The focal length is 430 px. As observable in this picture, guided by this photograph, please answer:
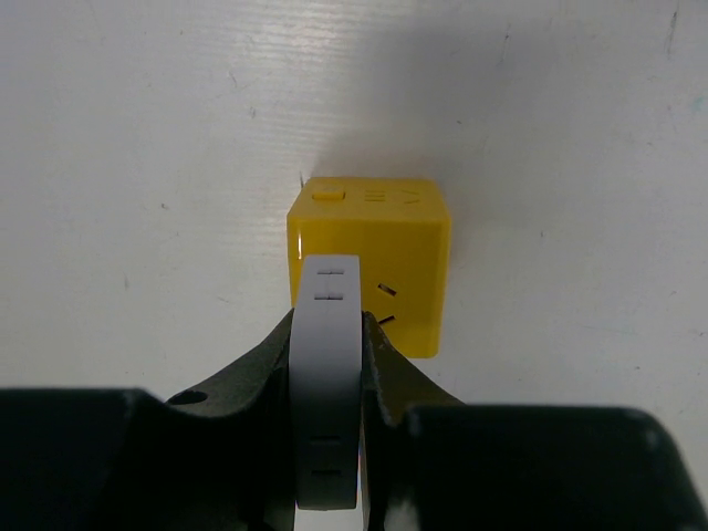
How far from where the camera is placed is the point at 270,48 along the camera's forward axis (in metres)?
0.181

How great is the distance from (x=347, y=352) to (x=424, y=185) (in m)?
0.113

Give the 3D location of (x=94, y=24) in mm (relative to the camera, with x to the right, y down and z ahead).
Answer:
(-109, -103, 181)

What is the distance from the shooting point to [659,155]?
7.54 inches

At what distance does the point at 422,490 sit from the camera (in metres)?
0.030

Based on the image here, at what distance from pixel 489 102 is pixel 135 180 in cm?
16.9

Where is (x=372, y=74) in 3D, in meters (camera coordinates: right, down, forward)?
(0.008, -0.082, 0.184)

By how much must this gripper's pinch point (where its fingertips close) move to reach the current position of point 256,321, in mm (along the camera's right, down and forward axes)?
(-48, 12, 92)

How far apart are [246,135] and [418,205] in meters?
0.087

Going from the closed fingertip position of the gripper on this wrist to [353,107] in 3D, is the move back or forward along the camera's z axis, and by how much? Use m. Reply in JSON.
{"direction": "forward", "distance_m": 0.040}

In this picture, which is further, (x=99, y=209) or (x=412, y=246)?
(x=99, y=209)

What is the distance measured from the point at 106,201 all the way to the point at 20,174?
0.043m

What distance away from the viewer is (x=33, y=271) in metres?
0.234

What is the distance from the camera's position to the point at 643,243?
8.26 inches

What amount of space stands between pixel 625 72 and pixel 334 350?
173mm

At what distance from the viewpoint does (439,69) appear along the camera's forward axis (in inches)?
7.14

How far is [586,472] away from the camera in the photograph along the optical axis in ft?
0.104

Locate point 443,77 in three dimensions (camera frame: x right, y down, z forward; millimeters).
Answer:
(38, -81, 183)

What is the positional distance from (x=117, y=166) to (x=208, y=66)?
6.7 centimetres

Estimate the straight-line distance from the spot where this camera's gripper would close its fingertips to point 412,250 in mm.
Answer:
37

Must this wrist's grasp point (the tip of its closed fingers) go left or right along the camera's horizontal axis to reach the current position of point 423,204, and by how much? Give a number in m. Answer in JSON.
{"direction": "right", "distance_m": 0.033}

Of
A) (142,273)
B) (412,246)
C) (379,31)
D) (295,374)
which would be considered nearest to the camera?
(295,374)

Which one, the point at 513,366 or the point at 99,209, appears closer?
the point at 99,209

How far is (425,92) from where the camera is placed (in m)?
0.186

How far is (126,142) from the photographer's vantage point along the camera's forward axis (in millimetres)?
201

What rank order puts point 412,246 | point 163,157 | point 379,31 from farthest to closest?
point 163,157 > point 379,31 > point 412,246

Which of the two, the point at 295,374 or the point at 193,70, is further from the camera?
the point at 193,70
